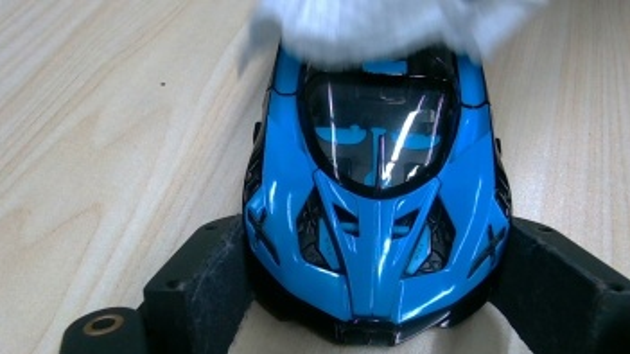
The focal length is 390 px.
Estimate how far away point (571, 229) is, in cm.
12.0
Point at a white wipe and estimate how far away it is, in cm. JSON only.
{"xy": [338, 33], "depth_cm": 9.6}
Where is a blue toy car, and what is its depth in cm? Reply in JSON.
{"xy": [377, 202], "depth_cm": 8.2}
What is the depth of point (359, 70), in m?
0.091
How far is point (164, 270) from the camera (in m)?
0.069
